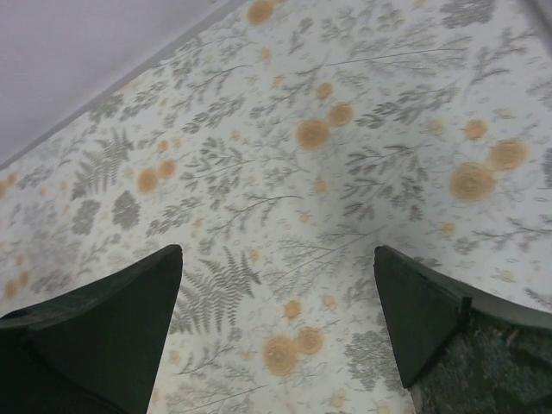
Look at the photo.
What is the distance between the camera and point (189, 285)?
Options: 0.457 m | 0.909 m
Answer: 0.457 m
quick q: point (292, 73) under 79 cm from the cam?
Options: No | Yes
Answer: Yes
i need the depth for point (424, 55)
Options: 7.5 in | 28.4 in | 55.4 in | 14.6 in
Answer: 14.6 in
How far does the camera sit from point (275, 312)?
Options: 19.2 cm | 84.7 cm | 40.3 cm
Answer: 40.3 cm
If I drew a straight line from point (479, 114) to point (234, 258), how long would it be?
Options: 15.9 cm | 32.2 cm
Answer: 32.2 cm
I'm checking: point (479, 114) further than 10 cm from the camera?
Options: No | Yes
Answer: Yes
